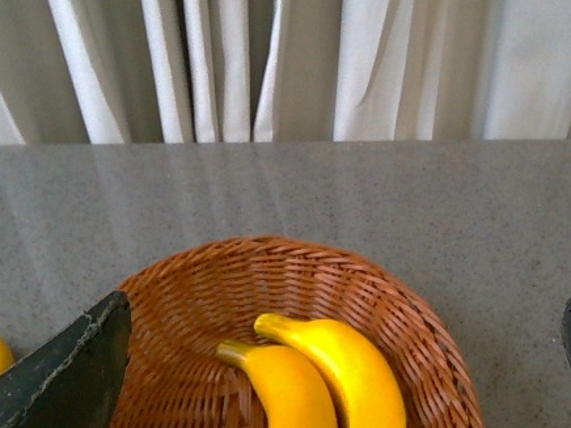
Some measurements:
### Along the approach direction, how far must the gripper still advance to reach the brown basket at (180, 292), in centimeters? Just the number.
19.5

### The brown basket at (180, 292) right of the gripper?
No.

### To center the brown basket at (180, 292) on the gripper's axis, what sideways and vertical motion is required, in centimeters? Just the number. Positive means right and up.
[-9.3, -16.6]

